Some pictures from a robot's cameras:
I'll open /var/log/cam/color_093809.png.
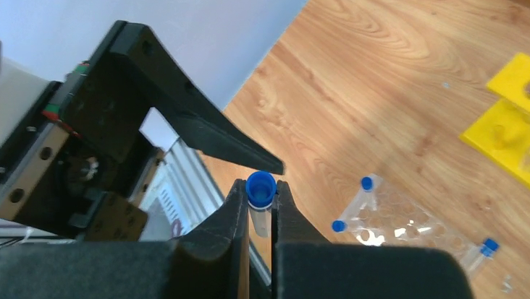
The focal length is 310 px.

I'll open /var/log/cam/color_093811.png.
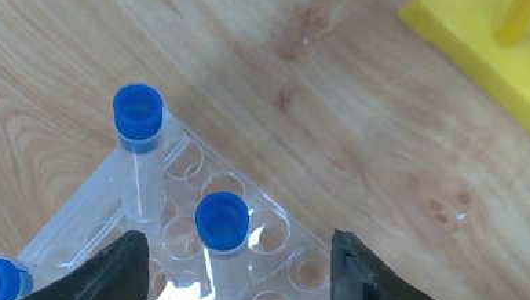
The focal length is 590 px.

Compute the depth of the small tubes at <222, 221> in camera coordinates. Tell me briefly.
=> Roughly 139 millimetres.
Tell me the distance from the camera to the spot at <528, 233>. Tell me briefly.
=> 214 millimetres, roughly.
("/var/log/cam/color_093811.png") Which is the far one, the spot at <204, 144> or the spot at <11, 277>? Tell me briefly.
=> The spot at <204, 144> is further.
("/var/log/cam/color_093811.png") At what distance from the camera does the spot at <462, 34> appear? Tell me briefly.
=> Its depth is about 222 millimetres.
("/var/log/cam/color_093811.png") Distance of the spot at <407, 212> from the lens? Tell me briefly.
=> 220 millimetres from the camera.
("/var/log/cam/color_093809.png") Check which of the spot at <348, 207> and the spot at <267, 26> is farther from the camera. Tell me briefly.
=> The spot at <267, 26> is further away.
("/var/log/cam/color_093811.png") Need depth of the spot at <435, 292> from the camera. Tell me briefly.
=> Roughly 211 millimetres.
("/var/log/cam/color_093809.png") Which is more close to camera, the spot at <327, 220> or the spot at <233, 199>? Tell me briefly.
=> The spot at <233, 199> is the nearer one.
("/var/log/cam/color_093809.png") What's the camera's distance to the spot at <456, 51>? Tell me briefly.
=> That's 376 millimetres.
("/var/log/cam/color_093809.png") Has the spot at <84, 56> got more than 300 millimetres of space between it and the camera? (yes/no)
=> yes
